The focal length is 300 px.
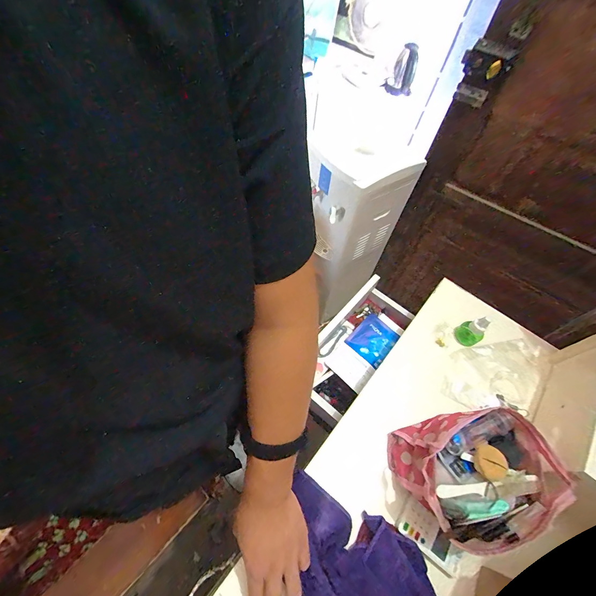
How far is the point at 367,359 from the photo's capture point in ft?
2.092

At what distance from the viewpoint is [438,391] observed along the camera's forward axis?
1.779ft

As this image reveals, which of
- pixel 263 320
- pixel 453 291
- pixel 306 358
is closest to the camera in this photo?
pixel 263 320

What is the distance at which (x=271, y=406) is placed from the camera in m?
0.304

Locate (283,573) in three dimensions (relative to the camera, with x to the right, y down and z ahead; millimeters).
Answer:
(-17, 321, 347)

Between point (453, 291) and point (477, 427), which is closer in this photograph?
point (477, 427)

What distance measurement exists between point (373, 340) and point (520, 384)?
27.1 centimetres

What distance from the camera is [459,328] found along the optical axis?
23.60 inches

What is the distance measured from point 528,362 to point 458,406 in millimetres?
187

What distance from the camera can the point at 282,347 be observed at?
0.279 meters

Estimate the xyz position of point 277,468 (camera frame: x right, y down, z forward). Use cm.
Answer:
(-2.3, 18.9, 33.2)

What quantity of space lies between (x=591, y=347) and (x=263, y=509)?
1.989ft

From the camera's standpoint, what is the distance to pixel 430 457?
400 mm

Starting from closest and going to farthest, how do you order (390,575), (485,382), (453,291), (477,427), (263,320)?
(263,320) → (390,575) → (477,427) → (485,382) → (453,291)

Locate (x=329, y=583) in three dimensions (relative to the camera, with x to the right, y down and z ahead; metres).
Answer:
(0.040, 0.356, 0.372)

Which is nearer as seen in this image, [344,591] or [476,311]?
[344,591]

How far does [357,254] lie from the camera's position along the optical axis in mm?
1157

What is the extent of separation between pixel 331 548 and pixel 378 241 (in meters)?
0.890

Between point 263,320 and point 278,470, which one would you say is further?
point 278,470

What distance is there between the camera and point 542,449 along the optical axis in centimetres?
39.8

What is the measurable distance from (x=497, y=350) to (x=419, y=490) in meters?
0.319

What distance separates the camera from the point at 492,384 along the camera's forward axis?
546mm

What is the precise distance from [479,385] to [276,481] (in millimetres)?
414
